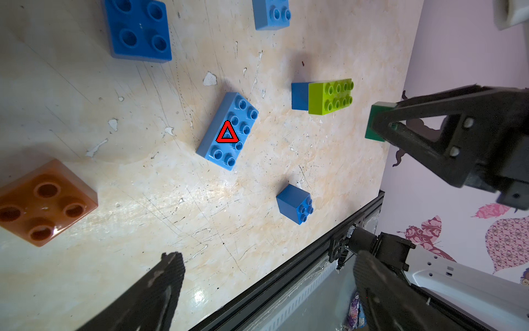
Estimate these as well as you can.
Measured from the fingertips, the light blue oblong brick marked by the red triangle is 110 mm away.
